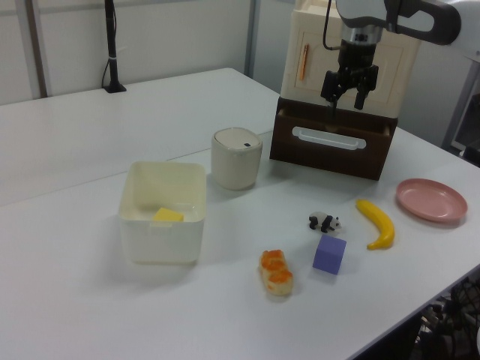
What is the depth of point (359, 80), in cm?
103.7
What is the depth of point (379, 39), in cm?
96.4
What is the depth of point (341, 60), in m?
1.001
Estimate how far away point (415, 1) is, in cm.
71.8
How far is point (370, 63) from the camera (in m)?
0.995
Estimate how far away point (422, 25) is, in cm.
71.6
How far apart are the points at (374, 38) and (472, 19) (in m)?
0.293
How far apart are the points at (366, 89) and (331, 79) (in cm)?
12.0
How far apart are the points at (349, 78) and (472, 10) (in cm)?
35.8
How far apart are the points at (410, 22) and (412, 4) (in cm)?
2.7
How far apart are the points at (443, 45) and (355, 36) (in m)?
0.265
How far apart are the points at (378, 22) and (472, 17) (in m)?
0.155
